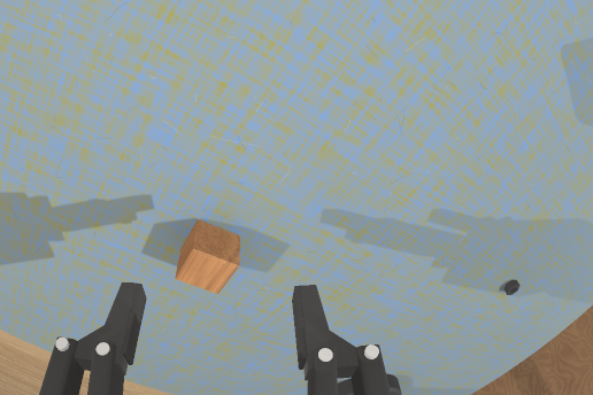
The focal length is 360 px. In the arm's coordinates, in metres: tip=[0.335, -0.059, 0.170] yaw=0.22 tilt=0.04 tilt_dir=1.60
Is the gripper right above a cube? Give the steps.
Cube: at (208, 257)
Going straight down, the gripper lands at: (225, 182)
Gap right in the image: about -0.008 m
Gap up in the image: about -0.029 m
Image right, in the arm's axes = (cos(yaw), sin(yaw)) = (cos(0.22), sin(0.22)) = (0.976, 0.218)
Image up, in the arm's axes = (-sin(yaw), cos(yaw)) = (-0.218, 0.976)
Move = gap right * image right + gap up * image up = -0.008 * (0.976, 0.218) + (-0.029) * (-0.218, 0.976) = (-0.001, -0.030) m
Goal = tip + move = (0.335, -0.059) + (-0.001, -0.030) = (0.334, -0.089) m
Distance to move = sqrt((-0.001)^2 + (-0.030)^2) = 0.030 m
Lined up (within 0.02 m)? 0.030 >= 0.02, so no
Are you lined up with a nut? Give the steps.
Nut: at (511, 287)
Going straight down, the gripper lands at: (225, 182)
Gap right in the image: about 0.241 m
Gap up in the image: about -0.100 m
Image right, in the arm's axes = (cos(yaw), sin(yaw)) = (cos(0.22), sin(0.22)) = (0.976, 0.218)
Image up, in the arm's axes = (-sin(yaw), cos(yaw)) = (-0.218, 0.976)
Move = gap right * image right + gap up * image up = 0.241 * (0.976, 0.218) + (-0.100) * (-0.218, 0.976) = (0.257, -0.045) m
Goal = tip + move = (0.335, -0.059) + (0.257, -0.045) = (0.592, -0.104) m
Distance to move = sqrt(0.257^2 + (-0.045)^2) = 0.261 m
Lined up (within 0.02 m)? 0.261 >= 0.02, so no
